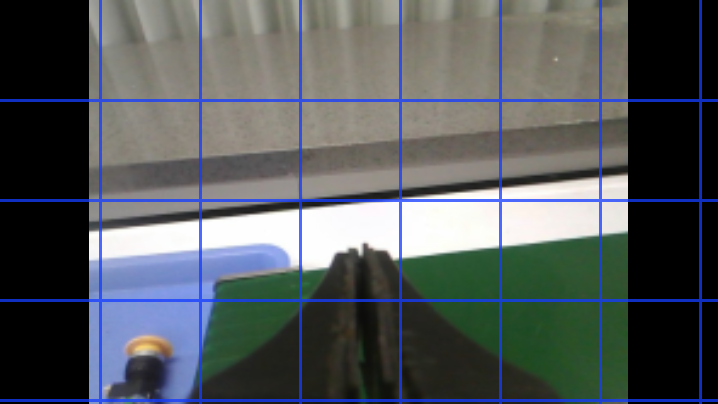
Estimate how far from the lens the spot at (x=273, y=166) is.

~0.531 m

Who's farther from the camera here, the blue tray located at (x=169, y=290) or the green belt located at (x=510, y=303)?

The blue tray

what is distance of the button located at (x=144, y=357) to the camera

~0.350 m

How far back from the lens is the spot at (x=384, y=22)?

~1.022 m

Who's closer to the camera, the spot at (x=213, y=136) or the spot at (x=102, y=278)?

The spot at (x=102, y=278)

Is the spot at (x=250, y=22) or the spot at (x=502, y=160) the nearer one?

The spot at (x=502, y=160)

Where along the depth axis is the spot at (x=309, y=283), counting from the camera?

~0.356 m

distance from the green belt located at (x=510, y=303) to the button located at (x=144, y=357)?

~0.305 m

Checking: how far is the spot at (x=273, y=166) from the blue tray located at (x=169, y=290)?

~0.186 m

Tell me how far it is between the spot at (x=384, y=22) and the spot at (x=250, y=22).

~0.329 m

